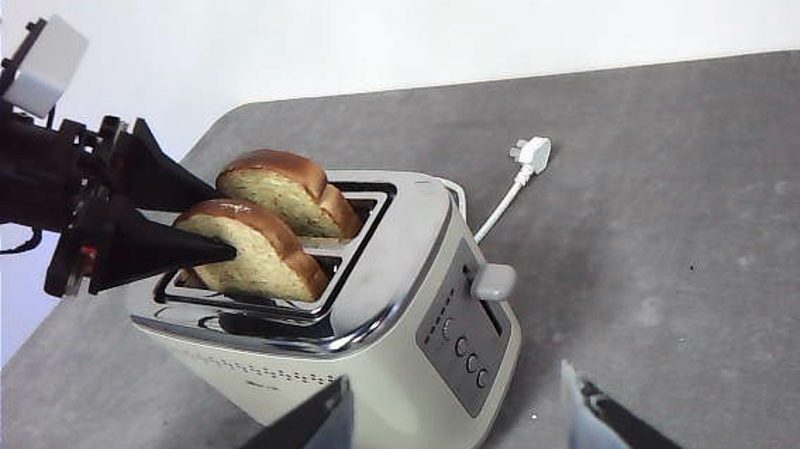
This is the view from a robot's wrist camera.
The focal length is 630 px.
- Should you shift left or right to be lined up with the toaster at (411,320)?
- left
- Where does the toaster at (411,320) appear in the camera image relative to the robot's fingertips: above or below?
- above
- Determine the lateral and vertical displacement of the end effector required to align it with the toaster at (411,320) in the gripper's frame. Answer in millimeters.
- left by 29 mm, down by 95 mm
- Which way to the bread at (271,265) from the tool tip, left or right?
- left
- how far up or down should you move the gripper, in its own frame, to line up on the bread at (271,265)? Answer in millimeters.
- down by 73 mm
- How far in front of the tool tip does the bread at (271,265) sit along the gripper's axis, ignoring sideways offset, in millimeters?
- 268 mm
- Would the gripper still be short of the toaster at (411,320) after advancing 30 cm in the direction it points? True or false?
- false
